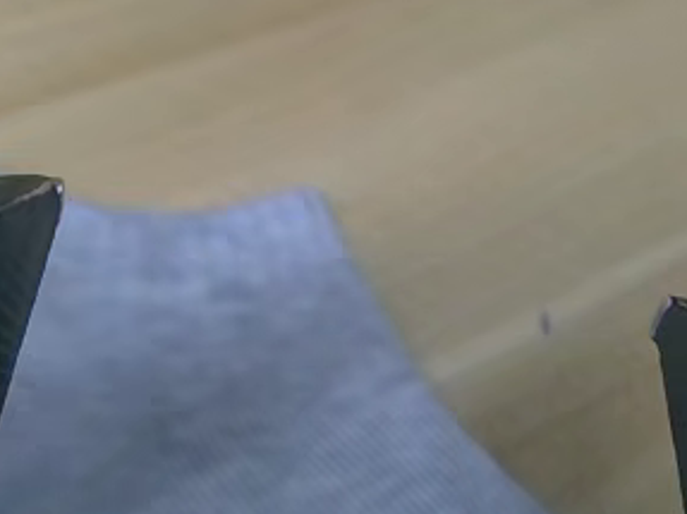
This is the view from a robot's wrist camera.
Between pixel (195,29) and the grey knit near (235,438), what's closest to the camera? grey knit near (235,438)
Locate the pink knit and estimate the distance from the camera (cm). Pink knit not found.
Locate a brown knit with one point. Brown knit not found.
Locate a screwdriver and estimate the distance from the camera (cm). Not in this picture.
